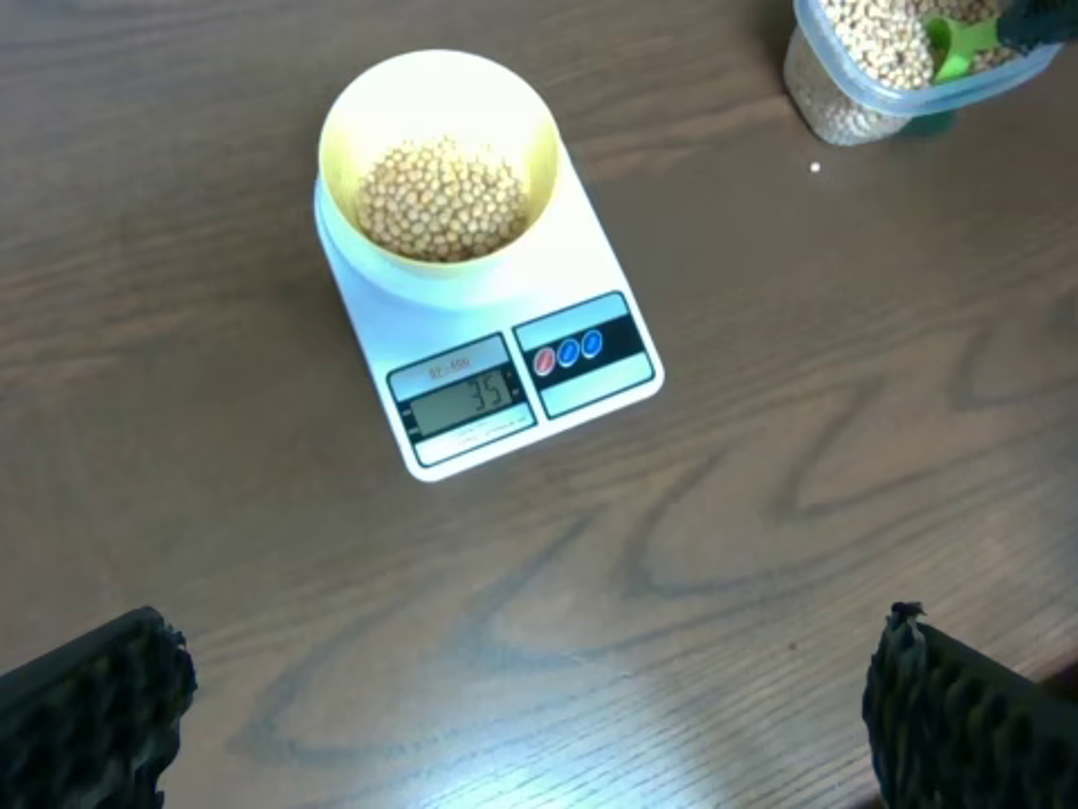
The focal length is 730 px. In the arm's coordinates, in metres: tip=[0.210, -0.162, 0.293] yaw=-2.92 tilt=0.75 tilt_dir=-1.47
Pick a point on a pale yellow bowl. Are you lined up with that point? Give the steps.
Pale yellow bowl: at (436, 93)
Where the gripper would land if lowered straight down: (470, 633)
Gap right in the picture ≈ -0.028 m
Gap up in the picture ≈ 0.270 m
Picture right, in the arm's axes = (cos(yaw), sin(yaw)) = (cos(-2.92), sin(-2.92)) = (-0.976, -0.220)
Picture up, in the arm's axes = (-sin(yaw), cos(yaw)) = (0.220, -0.976)
Move = gap right · picture right + gap up · picture up = -0.028 · (-0.976, -0.220) + 0.270 · (0.220, -0.976) = (0.087, -0.257) m
Target = tip + move = (0.210, -0.162) + (0.087, -0.257) = (0.297, -0.419) m
Length of the move = √(0.087² + (-0.257)²) = 0.271 m
Lined up (within 0.02 m)? 0.271 ≥ 0.02, so no
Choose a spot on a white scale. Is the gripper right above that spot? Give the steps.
White scale: at (513, 362)
Where the gripper would land if lowered straight down: (470, 633)
Gap right in the picture ≈ 0.019 m
Gap up in the picture ≈ 0.141 m
Picture right, in the arm's axes = (cos(yaw), sin(yaw)) = (cos(-2.92), sin(-2.92)) = (-0.976, -0.220)
Picture up, in the arm's axes = (-sin(yaw), cos(yaw)) = (0.220, -0.976)
Move = gap right · picture right + gap up · picture up = 0.019 · (-0.976, -0.220) + 0.141 · (0.220, -0.976) = (0.012, -0.142) m
Target = tip + move = (0.210, -0.162) + (0.012, -0.142) = (0.222, -0.304) m
Length of the move = √(0.012² + (-0.142)²) = 0.143 m
Lined up (within 0.02 m)? 0.143 ≥ 0.02, so no
